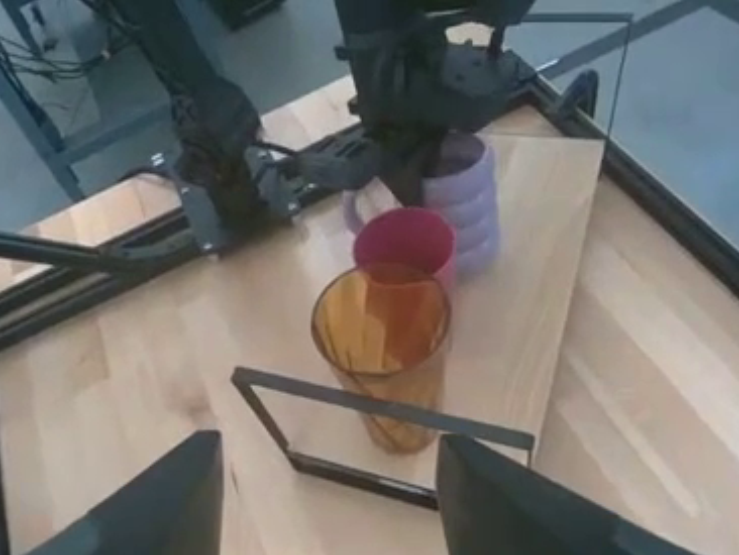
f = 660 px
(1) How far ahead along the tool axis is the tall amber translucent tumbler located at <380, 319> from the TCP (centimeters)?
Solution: Something like 38 centimeters.
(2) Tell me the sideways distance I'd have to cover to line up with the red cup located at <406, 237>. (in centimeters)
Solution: Around 9 centimeters to the right.
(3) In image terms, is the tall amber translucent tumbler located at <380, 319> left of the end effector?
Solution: nope
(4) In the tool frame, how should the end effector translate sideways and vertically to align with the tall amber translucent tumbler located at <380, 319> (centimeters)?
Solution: You'd move 7 centimeters to the right and 9 centimeters down.
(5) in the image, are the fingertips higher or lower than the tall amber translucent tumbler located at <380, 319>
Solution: The fingertips are lower in the image.
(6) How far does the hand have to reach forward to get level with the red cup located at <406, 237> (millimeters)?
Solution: I'd say 421 millimeters.
